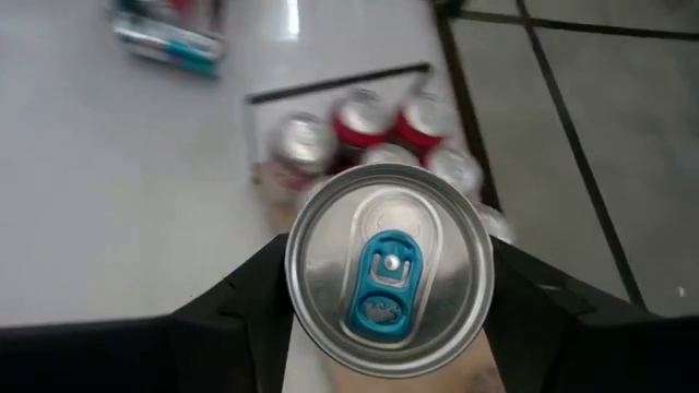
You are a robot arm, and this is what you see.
Operator: Guess how far the silver can near (389, 268) is from the lens.
A: 4 centimetres
B: 18 centimetres
C: 38 centimetres
D: 9 centimetres
Robot: D
Operator: Guess how far the spot at (666, 134) is from the lens.
A: 201 centimetres
B: 399 centimetres
Robot: A
Operator: Guess how far the spot at (52, 83) is from the lens.
A: 47 centimetres
B: 20 centimetres
C: 14 centimetres
D: 31 centimetres
Robot: A
Operator: Guess how far the spot at (347, 307) is from the lens.
A: 16 centimetres
B: 9 centimetres
Robot: B
Operator: Guess how far the spot at (221, 26) is from the lens.
A: 56 centimetres
B: 13 centimetres
C: 27 centimetres
Robot: A
Operator: Guess how far the spot at (445, 359) is from the lens.
A: 8 centimetres
B: 4 centimetres
Robot: A
